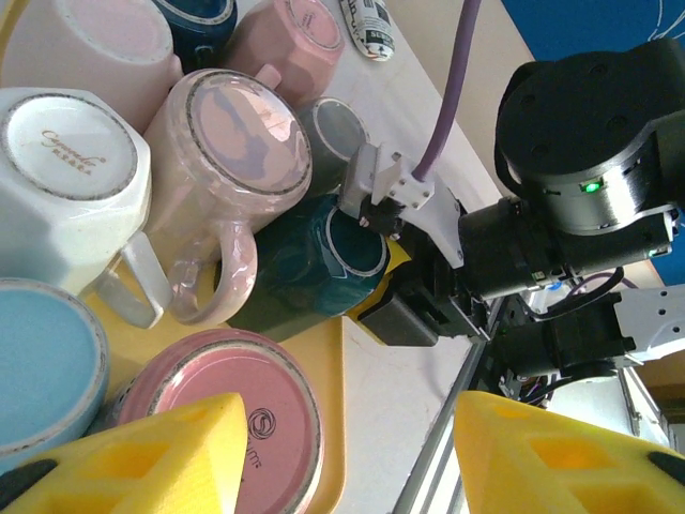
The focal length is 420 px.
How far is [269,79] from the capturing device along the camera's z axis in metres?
0.29

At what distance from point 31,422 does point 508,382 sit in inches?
18.84

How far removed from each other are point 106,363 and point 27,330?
28 mm

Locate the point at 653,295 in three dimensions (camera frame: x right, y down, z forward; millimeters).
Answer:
(296, 37, 398)

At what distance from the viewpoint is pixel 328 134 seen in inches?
11.17

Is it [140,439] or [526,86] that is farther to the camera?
[526,86]

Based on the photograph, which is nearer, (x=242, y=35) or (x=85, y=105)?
(x=85, y=105)

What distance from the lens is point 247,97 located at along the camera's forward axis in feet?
0.74

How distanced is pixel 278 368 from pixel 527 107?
0.15 meters

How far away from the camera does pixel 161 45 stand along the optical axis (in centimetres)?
21.8

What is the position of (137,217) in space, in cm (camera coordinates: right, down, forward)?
(-9.0, -1.7, 18.4)

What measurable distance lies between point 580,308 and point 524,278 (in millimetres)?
249

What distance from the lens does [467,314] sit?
0.811ft

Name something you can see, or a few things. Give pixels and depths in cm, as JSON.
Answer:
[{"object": "glossy pink mug", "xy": [230, 150], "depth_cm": 20.8}, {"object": "dark teal ceramic mug", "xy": [305, 273], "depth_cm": 25.0}, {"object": "yellow tray", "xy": [324, 375], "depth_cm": 33.8}]

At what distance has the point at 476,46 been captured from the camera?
25.39 inches

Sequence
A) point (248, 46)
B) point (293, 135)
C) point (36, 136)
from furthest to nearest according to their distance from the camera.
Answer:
1. point (248, 46)
2. point (293, 135)
3. point (36, 136)

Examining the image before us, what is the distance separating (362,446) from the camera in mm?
345

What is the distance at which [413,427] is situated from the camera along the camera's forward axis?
15.32 inches
